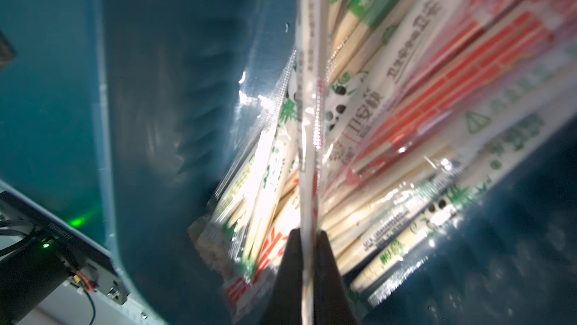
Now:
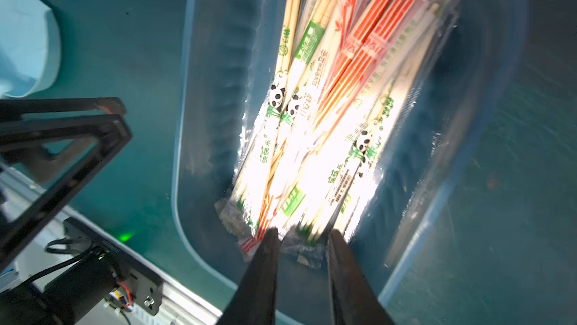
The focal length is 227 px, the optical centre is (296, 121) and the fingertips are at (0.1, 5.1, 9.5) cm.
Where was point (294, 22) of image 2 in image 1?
out of view
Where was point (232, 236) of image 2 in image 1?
[213, 274]
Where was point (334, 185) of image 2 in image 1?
[378, 227]
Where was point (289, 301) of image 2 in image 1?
out of view
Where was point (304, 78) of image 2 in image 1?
[361, 55]
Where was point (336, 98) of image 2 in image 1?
[427, 106]
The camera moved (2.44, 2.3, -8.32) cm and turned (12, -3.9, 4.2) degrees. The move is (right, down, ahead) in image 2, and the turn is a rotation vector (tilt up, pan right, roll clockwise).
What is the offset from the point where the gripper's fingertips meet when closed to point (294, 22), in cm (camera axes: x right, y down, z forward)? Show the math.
Match in image 1: out of view, so can't triangulate
Estimated depth ≈ 16.4 cm
Right of the camera ≈ -0.2 cm
Down from the camera ≈ -6.6 cm
From the fingertips = (right, down, depth) - fingertips = (-0.2, -6.6, 16.4) - (0.1, 5.1, 9.5) = (-0.3, -11.7, 6.9) cm
Would the fingertips close on that exact spot? no
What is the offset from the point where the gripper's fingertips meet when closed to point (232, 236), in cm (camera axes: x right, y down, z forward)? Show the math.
Match in image 1: (213, 274)
Lens distortion: small
Without the rotation = (213, 274) rotated by (-12, 3.9, -4.2) degrees = (231, 357)
Shift in y = 357 - 236 = 121 px
Pixels from centre = 357 - 121 = 236 px
Depth = (focal length × move down - pixels from centre × move ahead) / shift = (227 × 2.3 - 236 × (-8.32)) / 121 = (522.1 - (-1963.52)) / 121 = 2485.62 / 121 = 20.5 cm
Right of the camera ≈ -5.8 cm
Down from the camera ≈ 9.7 cm
From the fingertips = (right, down, depth) - fingertips = (-5.8, 9.7, 20.5) - (0.1, 5.1, 9.5) = (-5.9, 4.6, 11.0) cm
Would the fingertips close on that exact spot? no
